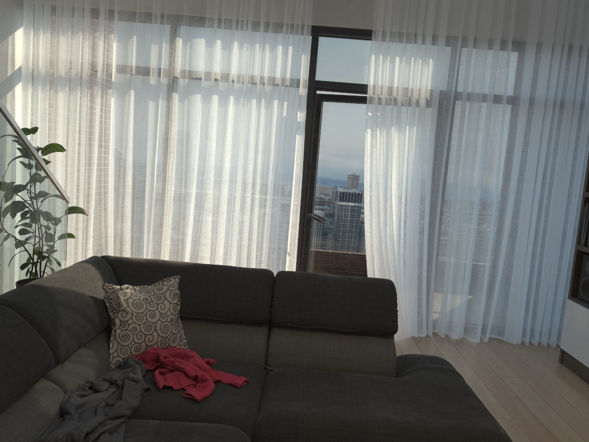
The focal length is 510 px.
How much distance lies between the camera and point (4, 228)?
2.18 metres

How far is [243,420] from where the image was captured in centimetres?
189

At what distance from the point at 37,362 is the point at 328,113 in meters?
3.37

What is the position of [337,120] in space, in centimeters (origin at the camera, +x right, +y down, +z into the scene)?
(39, -89, 454)

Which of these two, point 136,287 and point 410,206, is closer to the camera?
point 136,287

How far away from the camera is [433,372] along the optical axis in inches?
97.1

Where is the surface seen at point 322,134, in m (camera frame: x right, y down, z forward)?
(0.26, -0.78, 4.58)

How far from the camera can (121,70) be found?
407 centimetres

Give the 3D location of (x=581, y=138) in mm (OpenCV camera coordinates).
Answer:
(2292, -654, 4068)

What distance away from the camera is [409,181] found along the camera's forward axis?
4058mm

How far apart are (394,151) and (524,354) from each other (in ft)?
6.27

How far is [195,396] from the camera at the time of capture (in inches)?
76.9

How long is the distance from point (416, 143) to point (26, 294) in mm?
3059

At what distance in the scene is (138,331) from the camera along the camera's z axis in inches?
91.0

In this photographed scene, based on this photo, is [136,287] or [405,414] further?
[136,287]

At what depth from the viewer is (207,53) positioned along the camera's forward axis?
4.05m

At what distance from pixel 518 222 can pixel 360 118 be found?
1.58m

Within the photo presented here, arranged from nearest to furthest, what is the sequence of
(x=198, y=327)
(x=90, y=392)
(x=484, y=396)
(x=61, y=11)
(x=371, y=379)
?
(x=90, y=392), (x=371, y=379), (x=198, y=327), (x=484, y=396), (x=61, y=11)

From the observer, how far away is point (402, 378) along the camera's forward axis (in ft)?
7.78

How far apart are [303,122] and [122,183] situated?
1.60 meters

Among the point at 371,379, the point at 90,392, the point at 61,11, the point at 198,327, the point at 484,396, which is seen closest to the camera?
the point at 90,392

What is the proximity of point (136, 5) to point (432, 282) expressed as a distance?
3.29 m

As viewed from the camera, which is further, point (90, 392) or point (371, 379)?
point (371, 379)
